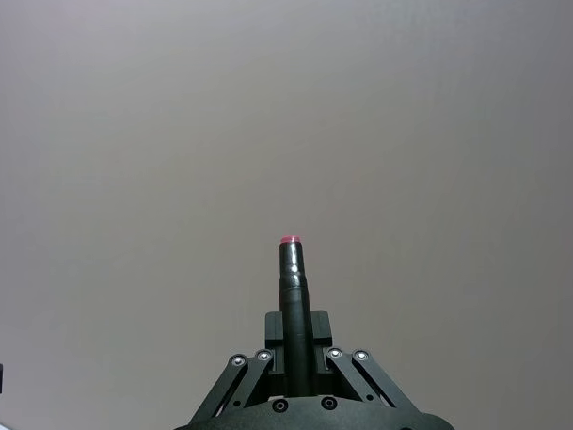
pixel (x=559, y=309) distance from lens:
25.2 centimetres
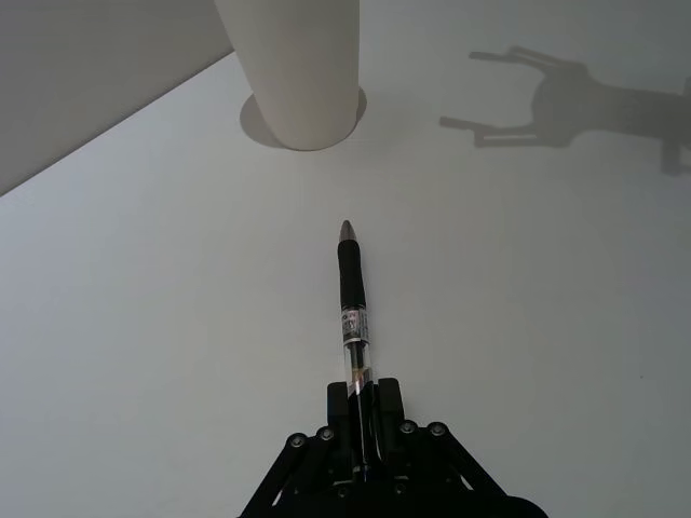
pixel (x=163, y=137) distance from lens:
31.3 centimetres
